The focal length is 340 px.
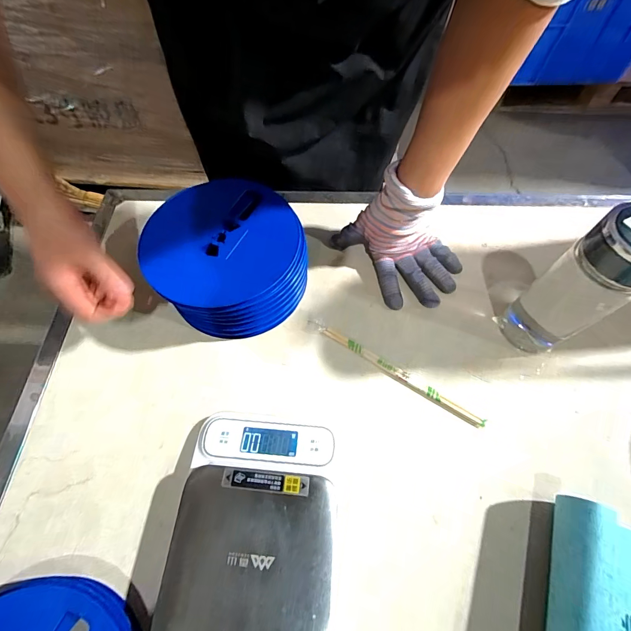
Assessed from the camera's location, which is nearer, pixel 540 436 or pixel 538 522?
pixel 538 522

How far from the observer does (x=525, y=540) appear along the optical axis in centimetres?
31.5

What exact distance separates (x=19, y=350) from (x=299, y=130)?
100.2 cm

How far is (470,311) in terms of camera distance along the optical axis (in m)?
0.432

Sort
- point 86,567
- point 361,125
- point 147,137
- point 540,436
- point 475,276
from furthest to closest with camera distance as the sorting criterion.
point 147,137
point 361,125
point 475,276
point 540,436
point 86,567

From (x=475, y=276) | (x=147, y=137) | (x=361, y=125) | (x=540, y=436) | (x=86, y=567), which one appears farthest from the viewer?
(x=147, y=137)

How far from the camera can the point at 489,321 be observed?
1.389ft

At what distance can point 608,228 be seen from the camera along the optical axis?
0.275m

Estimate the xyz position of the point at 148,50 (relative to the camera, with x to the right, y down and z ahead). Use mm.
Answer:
(-374, -591, 776)

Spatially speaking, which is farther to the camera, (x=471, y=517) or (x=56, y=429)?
(x=56, y=429)

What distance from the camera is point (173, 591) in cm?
26.9

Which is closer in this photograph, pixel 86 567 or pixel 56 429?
pixel 86 567

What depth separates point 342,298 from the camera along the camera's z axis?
0.437 m

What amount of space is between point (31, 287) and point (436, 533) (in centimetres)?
125.5

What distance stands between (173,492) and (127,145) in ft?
3.295

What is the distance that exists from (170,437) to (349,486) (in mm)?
193

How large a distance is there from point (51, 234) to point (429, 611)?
469 millimetres

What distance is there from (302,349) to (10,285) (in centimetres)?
112.0

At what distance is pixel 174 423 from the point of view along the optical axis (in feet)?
1.187

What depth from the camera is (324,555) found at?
0.279m

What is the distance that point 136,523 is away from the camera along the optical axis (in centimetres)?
31.7

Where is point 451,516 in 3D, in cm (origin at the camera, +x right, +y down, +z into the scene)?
(13.0, 19.3, 32.3)

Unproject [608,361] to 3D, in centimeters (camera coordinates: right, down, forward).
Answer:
(33.5, 5.4, 39.6)
